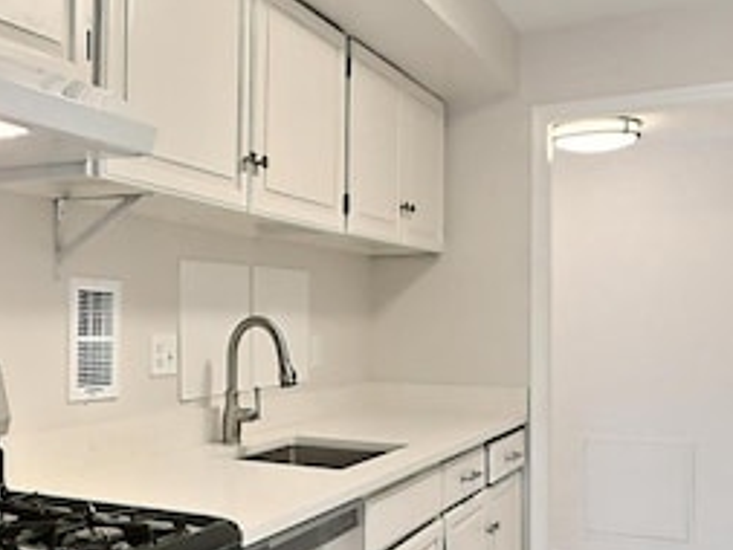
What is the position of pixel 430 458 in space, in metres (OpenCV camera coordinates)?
(0.16, 0.48, 2.31)

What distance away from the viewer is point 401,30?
8.98 ft

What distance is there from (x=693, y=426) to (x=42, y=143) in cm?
377

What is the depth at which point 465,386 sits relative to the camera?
3.54m

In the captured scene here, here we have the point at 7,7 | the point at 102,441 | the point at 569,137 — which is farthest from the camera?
the point at 569,137

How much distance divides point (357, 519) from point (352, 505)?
5cm

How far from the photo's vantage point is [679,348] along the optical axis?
4.45 m

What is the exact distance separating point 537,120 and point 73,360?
220 centimetres

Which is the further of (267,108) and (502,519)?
(502,519)

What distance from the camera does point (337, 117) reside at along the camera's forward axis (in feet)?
8.62

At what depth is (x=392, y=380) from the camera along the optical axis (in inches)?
143

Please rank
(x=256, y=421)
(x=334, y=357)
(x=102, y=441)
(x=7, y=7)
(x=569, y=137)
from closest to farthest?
(x=7, y=7), (x=102, y=441), (x=256, y=421), (x=334, y=357), (x=569, y=137)

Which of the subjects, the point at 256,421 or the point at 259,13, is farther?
the point at 256,421

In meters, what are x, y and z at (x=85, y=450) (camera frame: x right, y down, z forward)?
(-0.66, 0.41, 1.97)

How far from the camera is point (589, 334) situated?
4630 millimetres

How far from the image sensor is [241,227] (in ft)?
8.18

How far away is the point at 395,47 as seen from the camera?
291 cm

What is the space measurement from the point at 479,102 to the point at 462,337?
0.93m

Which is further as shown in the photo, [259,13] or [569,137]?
[569,137]

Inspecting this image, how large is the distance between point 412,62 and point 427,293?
968 mm

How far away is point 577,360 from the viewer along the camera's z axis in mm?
4630

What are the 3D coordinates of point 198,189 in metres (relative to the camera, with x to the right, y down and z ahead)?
(-0.38, -0.19, 1.93)

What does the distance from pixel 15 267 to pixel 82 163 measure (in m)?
0.40
